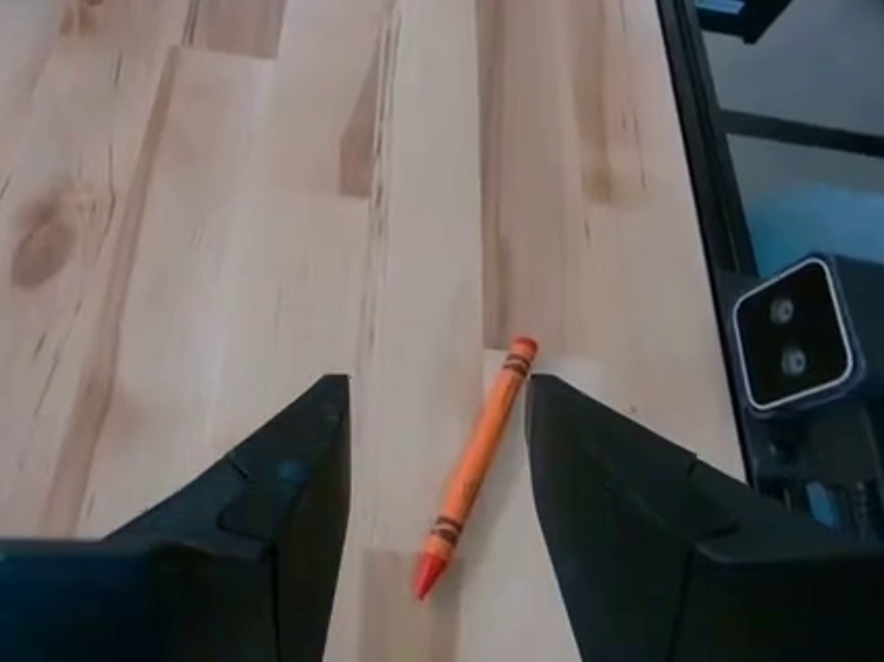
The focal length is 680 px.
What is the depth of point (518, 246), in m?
0.26
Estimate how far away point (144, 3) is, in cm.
28.6
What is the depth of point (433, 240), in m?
0.26
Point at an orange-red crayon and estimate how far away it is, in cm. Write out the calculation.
Pixel: (475, 463)
Edges: (417, 595), (527, 339)
Apparent size = √((527 − 417)² + (595 − 339)²) = 279 px
Physical size ≈ 9.2 cm
Depth = focal length × physical size / apparent size = 680 × 9.2 / 279 = 22.4 cm
